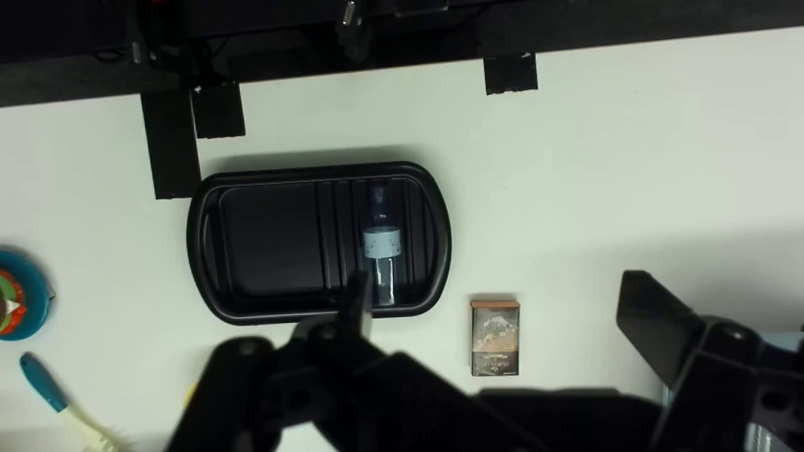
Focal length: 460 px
The true width of the small box is 4.9 cm.
As the crow flies, the small box at [495, 339] to the round teal vessel at [38, 301] is 47.6 cm.
From the lens, the round teal vessel is about 48.1 cm away.
